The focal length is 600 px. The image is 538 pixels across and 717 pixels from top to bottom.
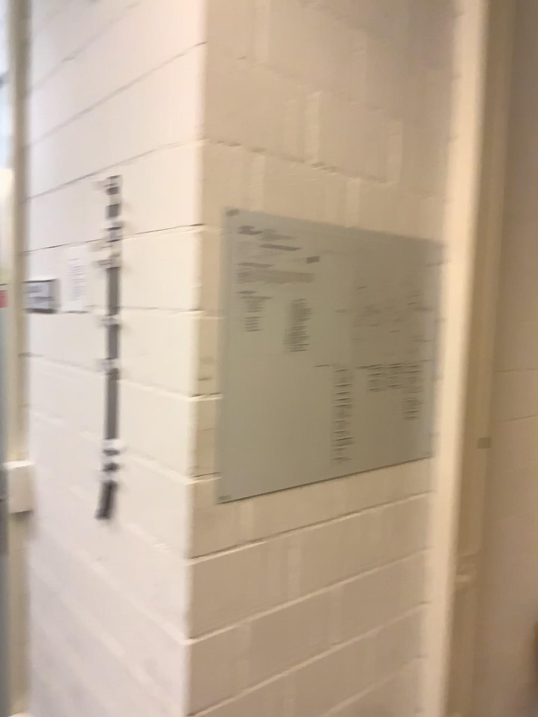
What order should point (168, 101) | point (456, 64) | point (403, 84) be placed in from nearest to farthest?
point (168, 101) → point (403, 84) → point (456, 64)

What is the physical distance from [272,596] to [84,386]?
2.39 feet

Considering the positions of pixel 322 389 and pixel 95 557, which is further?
pixel 95 557

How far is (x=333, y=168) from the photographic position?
1.17 meters

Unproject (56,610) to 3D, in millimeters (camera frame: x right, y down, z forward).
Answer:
(-635, 780, 1787)

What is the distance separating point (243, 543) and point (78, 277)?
84 centimetres

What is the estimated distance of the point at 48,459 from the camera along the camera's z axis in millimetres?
1791

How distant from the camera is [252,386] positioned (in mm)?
1107

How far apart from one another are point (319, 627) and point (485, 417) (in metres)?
0.64

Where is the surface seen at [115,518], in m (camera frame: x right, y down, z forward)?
(-0.35, 0.39, 1.38)

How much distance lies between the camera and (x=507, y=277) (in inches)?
62.4

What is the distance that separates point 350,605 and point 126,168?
106 cm

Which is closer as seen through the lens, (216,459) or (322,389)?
(216,459)

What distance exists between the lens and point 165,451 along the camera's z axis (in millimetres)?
1196

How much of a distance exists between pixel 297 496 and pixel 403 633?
0.54 m

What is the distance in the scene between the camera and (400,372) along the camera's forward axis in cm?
134

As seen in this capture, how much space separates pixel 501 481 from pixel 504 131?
0.96 m

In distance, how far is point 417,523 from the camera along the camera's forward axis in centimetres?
144

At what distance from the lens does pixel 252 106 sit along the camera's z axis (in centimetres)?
104

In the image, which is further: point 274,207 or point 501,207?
point 501,207

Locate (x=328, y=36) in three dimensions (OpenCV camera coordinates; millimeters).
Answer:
(113, -594, 1126)

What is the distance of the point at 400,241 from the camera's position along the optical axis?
4.27 feet

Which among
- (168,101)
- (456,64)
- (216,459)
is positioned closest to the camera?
(216,459)
